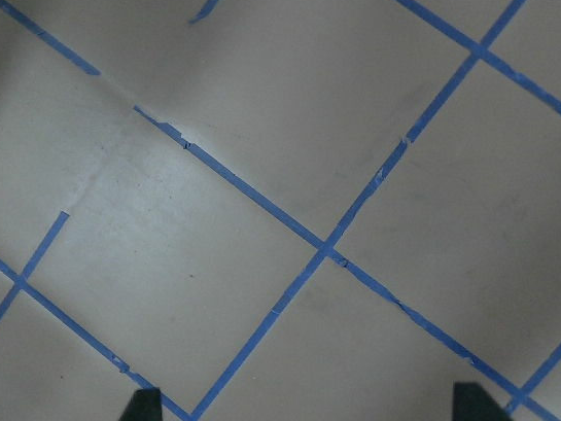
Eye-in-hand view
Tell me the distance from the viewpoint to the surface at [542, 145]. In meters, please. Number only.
0.459

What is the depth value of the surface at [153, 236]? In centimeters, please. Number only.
51.2

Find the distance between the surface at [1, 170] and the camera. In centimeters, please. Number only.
53.2

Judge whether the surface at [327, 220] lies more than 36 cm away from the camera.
yes

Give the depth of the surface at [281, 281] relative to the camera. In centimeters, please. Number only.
49.6

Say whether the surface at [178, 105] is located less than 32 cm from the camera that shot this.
no

